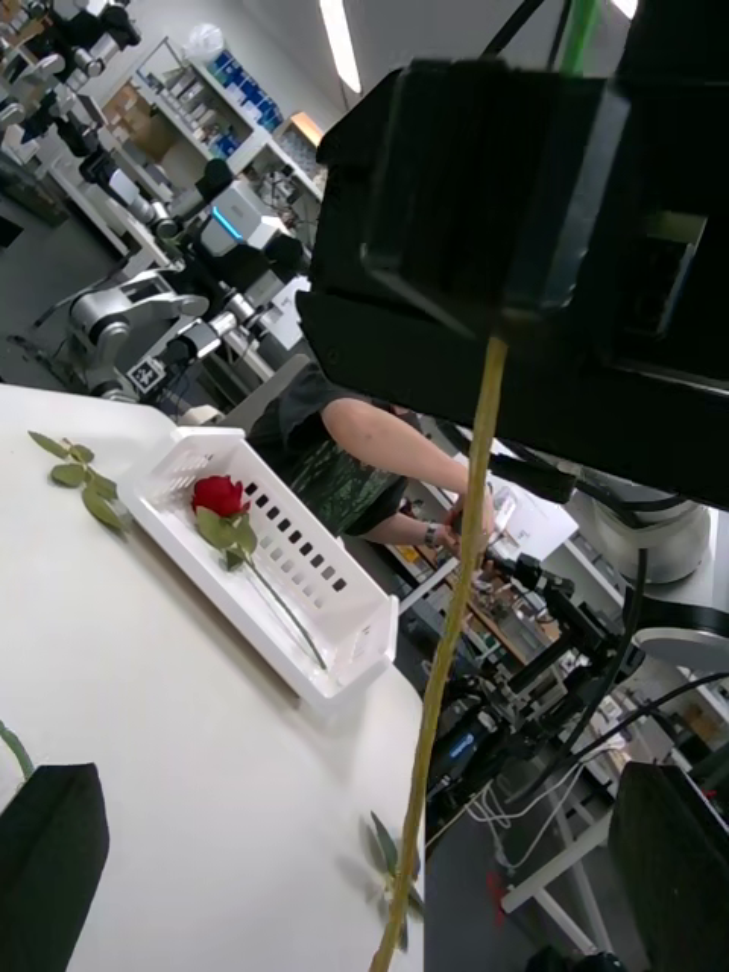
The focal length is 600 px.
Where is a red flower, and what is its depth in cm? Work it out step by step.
Location: (219, 494)
Opposite edges: (193, 491), (241, 499)
Size in the image = √((241 - 193)² + (499 - 491)²) = 49 px
Physical size ≈ 6.6 cm
Distance = focal length · physical size / size in the image = 600 · 6.6 / 49 = 80.8 cm
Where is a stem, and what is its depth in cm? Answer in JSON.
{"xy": [249, 562], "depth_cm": 82.4}
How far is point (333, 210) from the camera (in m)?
0.130
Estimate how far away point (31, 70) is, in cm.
301.9
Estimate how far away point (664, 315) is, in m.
0.101
